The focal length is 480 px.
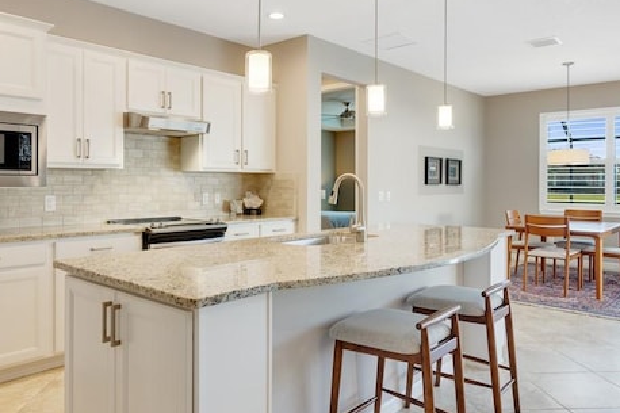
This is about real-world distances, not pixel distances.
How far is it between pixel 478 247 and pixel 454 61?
387 centimetres

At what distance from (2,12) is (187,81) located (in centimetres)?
152

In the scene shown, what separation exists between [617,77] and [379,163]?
3.84 metres

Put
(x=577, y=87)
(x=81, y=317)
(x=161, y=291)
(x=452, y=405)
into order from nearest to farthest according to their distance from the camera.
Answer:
(x=161, y=291) < (x=81, y=317) < (x=452, y=405) < (x=577, y=87)

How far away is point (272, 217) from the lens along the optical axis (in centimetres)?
468

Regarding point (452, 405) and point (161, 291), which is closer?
point (161, 291)

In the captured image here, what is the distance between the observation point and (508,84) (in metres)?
7.16

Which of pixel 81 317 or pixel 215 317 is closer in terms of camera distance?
pixel 215 317

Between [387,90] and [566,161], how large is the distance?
8.99ft

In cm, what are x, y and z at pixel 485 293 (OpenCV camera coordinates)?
(82, 40, 233)

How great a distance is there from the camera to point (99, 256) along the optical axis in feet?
6.76

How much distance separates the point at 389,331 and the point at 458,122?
5.98 metres

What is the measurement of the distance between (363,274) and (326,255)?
15.7 inches

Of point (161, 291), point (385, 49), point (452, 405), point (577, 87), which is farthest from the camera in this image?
point (577, 87)

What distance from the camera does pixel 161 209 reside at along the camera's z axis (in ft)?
13.9

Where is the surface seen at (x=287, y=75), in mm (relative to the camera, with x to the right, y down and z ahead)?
(-227, -1321, 4712)

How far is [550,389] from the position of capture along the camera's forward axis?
3075 mm

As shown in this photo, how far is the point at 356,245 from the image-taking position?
249 centimetres

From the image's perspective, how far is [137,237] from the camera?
135 inches

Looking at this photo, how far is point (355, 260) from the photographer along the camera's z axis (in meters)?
2.02

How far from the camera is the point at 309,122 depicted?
4.60 meters

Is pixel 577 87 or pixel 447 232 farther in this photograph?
pixel 577 87

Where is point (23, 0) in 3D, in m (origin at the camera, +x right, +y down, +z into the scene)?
(-2.08, -1.49, 3.26)
